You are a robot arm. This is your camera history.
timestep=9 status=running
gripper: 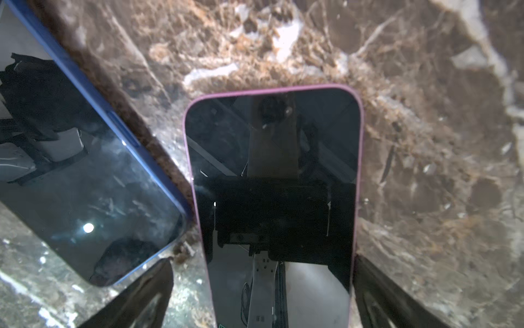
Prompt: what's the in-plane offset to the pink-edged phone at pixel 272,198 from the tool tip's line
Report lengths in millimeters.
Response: Right 6 millimetres / up 35 millimetres.

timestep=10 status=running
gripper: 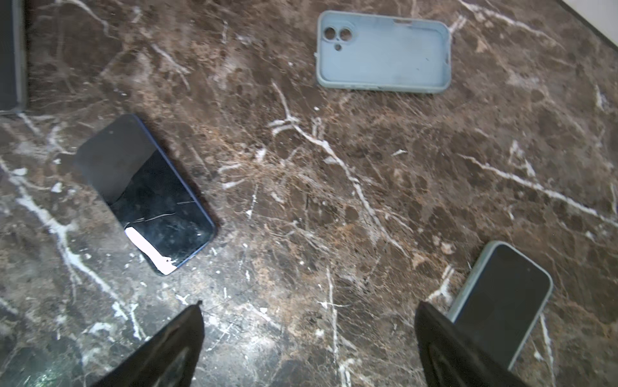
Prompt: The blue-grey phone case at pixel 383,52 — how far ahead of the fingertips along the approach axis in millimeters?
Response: Around 221 millimetres.

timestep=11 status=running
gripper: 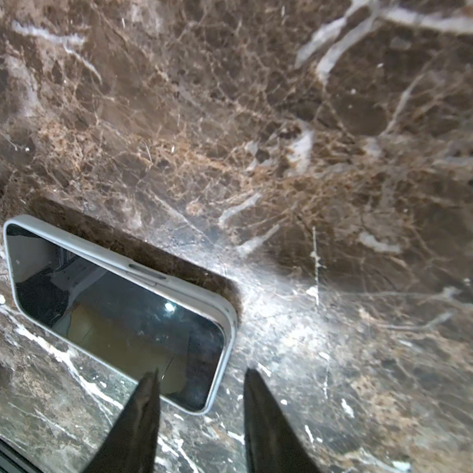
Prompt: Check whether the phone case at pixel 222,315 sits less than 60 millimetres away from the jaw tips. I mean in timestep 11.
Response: Yes.

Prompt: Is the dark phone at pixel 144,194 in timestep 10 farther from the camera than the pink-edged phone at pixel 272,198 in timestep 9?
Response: Yes.

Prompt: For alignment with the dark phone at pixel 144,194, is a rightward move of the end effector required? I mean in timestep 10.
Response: No.

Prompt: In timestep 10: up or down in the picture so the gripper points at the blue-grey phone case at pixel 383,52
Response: Up.

